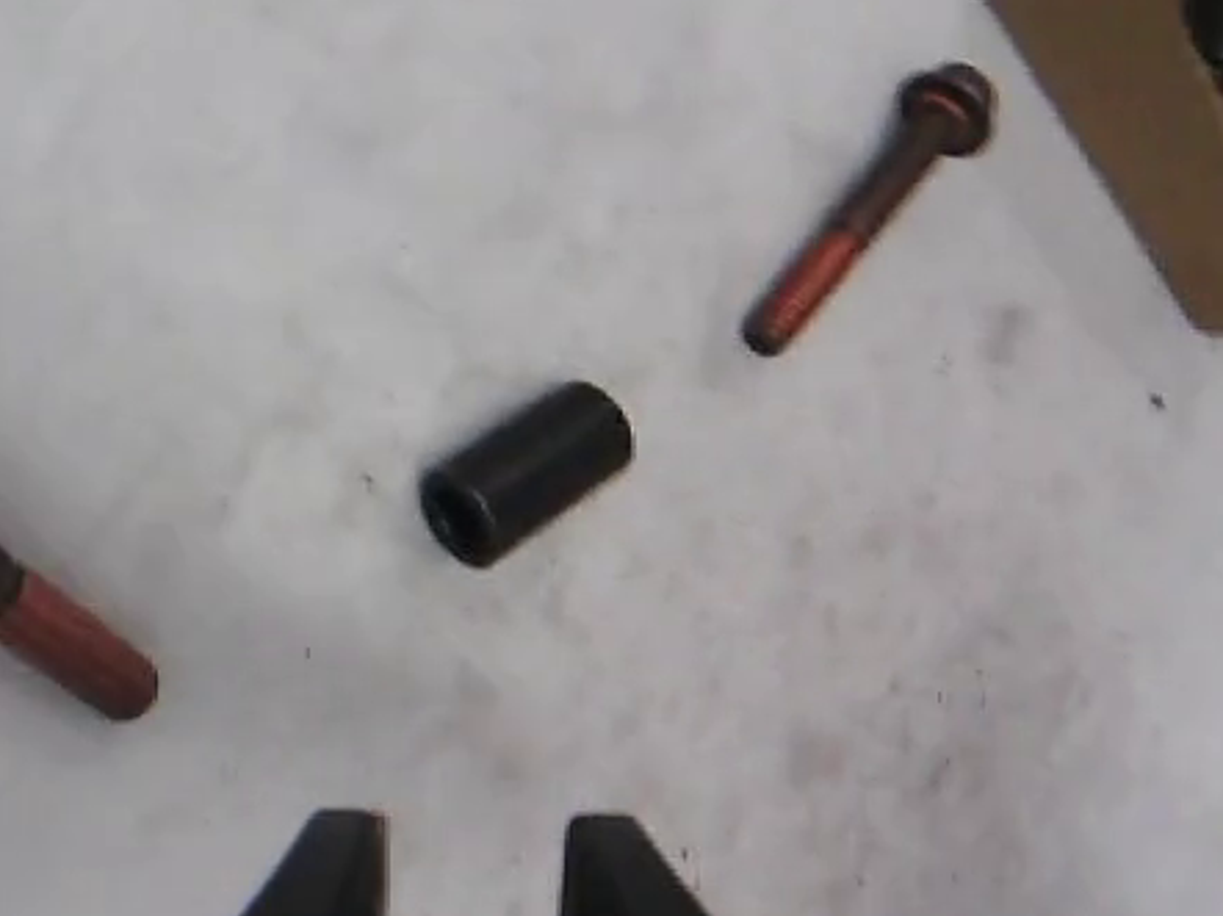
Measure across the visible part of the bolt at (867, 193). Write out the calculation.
True span ≈ 6.9 cm
Endpoints: (753, 310), (984, 76)
Span in the image = √((984 - 753)² + (310 - 76)²) = 329 px
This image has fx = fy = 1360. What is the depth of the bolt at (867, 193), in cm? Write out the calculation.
Depth = focal length · true span / span in the image = 1360 · 6.9 / 329 = 28.5 cm
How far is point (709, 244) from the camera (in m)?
0.255
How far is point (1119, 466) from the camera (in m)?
0.367
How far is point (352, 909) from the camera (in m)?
0.096
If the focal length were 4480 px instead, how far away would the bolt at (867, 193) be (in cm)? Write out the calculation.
Depth = focal length · true span / span in the image = 4480 · 6.9 / 329 = 94.0 cm
